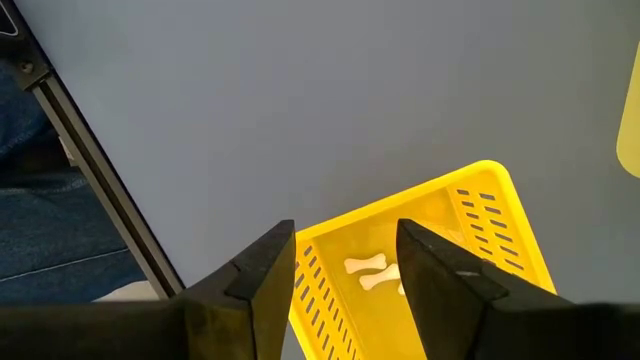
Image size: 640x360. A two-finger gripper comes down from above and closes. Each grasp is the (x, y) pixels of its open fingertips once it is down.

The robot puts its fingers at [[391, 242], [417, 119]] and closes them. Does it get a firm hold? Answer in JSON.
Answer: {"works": true}

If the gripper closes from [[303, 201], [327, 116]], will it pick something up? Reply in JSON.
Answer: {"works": false, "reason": "finger_hits_object"}

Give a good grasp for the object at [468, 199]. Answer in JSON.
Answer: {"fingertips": [[419, 214], [439, 134]]}

